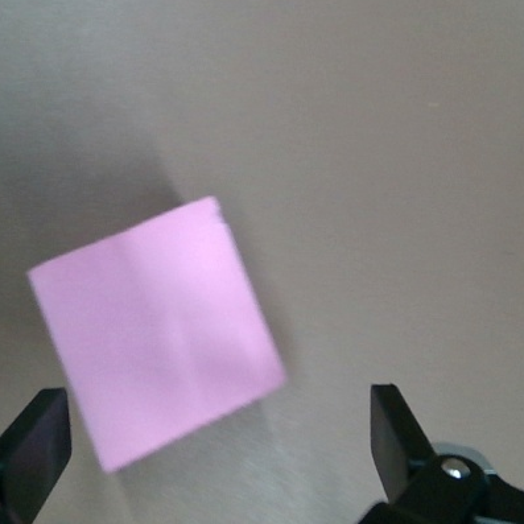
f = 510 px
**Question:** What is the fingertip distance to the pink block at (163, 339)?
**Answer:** approximately 3.0 cm

